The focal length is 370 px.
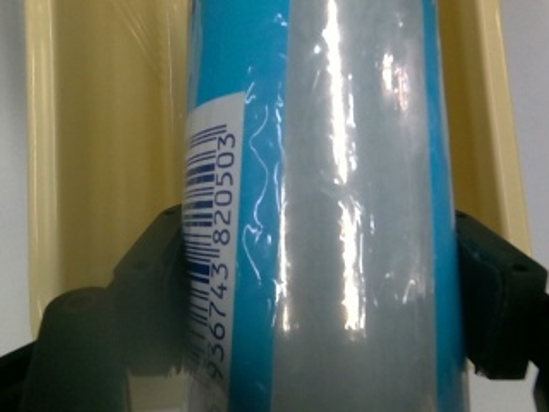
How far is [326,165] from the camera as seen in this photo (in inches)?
2.74

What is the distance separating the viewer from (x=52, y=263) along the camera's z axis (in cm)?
11.8

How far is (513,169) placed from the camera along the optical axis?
0.13 m

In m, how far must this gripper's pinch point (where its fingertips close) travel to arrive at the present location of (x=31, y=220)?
0.09

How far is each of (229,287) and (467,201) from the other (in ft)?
0.37

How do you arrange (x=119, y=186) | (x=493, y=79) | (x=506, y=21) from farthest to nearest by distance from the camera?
(x=506, y=21), (x=119, y=186), (x=493, y=79)

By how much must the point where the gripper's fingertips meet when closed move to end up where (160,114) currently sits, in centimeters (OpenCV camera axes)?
(-8.6, -6.8, 13.8)

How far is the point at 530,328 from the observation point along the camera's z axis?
7.0 centimetres

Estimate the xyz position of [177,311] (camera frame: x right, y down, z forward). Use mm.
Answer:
(-21, 23, 81)

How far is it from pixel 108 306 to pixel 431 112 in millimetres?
73

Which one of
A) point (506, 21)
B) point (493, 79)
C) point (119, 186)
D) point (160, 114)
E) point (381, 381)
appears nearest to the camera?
point (381, 381)

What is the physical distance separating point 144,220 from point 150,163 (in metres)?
0.04

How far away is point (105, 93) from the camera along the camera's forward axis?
15.9 cm

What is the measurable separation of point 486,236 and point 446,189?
1.6cm

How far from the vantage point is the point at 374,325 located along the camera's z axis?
0.07m

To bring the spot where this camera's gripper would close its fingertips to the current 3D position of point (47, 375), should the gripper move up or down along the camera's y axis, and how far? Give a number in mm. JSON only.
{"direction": "down", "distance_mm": 17}

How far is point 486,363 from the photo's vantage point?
7.3 cm

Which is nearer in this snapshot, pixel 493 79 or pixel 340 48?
pixel 340 48

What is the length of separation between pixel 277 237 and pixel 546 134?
0.33 metres

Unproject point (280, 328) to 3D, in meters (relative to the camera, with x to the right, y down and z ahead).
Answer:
(0.001, 0.023, 0.069)

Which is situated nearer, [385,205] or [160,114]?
[385,205]

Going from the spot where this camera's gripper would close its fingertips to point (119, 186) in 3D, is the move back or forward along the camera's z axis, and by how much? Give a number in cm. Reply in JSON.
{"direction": "forward", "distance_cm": 5.3}

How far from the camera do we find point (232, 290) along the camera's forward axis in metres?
0.07

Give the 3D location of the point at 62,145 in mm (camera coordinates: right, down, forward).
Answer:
(-69, -20, 121)

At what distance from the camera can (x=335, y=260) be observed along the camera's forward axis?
69 mm

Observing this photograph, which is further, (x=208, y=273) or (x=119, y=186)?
(x=119, y=186)

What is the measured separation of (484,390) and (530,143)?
20.3cm
